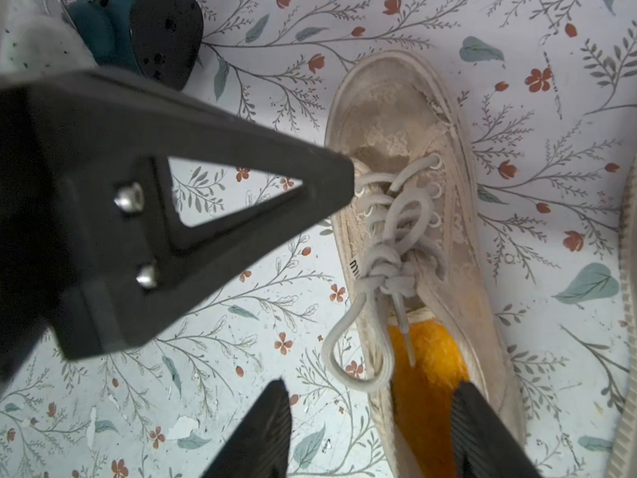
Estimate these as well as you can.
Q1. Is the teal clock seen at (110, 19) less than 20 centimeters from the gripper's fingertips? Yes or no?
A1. no

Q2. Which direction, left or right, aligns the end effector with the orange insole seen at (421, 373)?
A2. right

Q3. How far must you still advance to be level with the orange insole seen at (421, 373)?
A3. 5.5 centimeters

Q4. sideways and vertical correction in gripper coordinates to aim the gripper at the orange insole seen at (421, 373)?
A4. right by 2.4 centimeters, down by 5.7 centimeters

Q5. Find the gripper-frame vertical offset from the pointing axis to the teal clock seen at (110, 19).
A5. up by 8.5 centimeters

